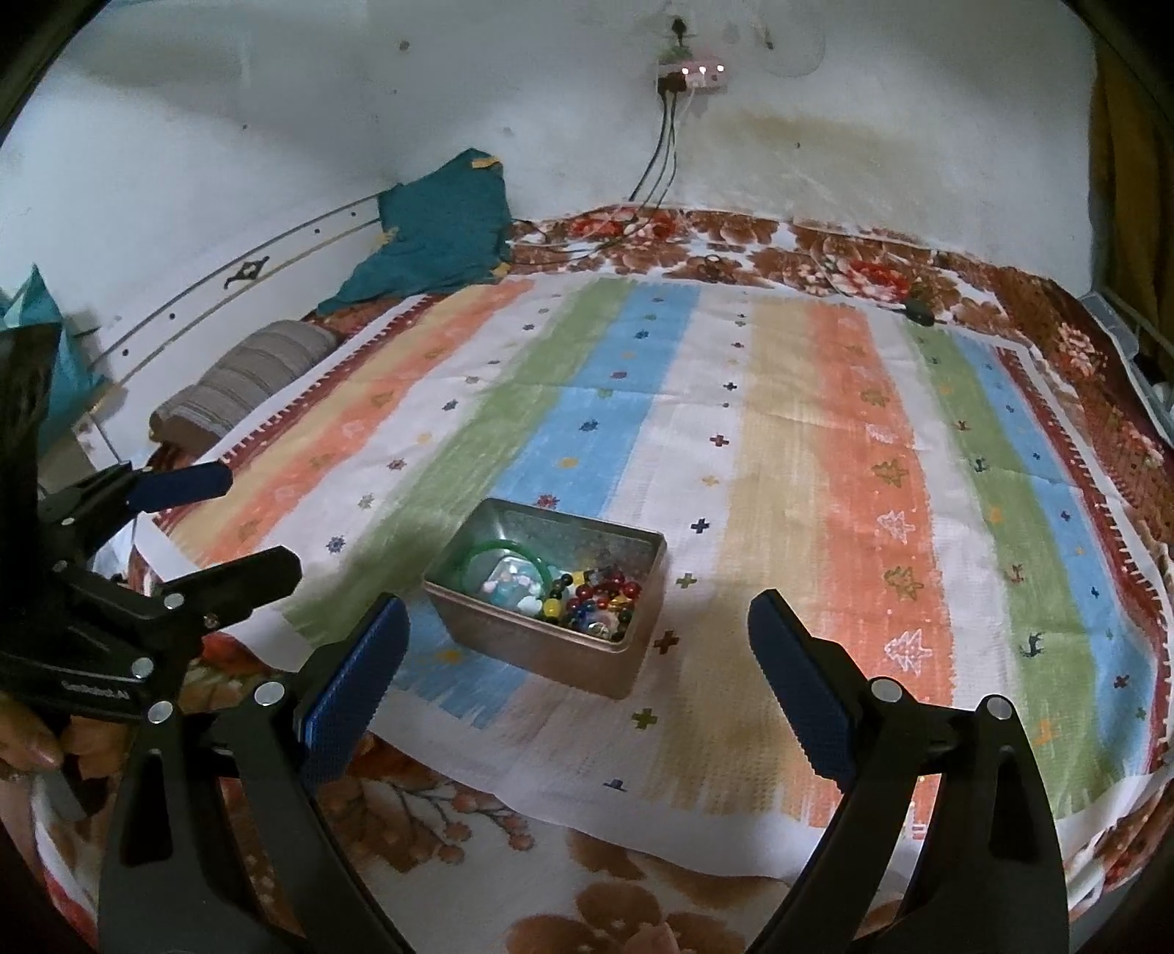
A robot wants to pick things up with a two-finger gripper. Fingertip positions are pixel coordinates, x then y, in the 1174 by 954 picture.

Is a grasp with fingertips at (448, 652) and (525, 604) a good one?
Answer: Yes

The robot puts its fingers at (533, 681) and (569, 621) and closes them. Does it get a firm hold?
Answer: Yes

